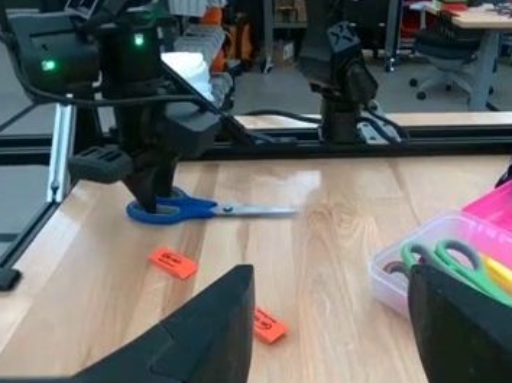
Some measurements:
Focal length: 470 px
**Is the blue-handled scissors @ [182, 207] less than 70 centimeters from where the fingers end?**
yes

**Fingertips to the small orange-red eraser @ [169, 259]: how far? Reply in plain English.**
The small orange-red eraser @ [169, 259] lies roughly 37.0 centimeters from the fingertips.

